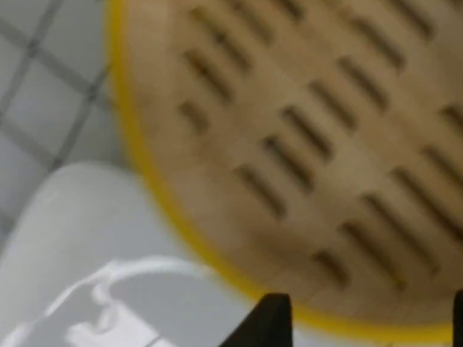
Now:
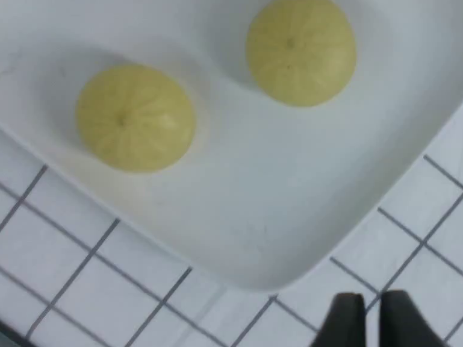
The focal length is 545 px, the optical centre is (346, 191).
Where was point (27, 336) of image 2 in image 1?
out of view
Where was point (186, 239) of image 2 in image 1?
out of view
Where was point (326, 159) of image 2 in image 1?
out of view
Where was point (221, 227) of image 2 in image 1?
out of view
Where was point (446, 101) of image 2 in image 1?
out of view
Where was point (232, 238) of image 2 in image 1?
out of view
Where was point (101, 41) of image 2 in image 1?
out of view
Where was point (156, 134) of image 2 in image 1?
out of view
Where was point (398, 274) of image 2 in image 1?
out of view
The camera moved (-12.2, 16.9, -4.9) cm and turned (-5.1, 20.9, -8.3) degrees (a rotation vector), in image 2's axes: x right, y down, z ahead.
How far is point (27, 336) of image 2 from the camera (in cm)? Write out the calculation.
In image 1: out of view, so can't triangulate
Estimated depth ≈ 31.5 cm
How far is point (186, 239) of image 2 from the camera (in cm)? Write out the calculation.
In image 1: out of view, so can't triangulate
Estimated depth ≈ 29.7 cm
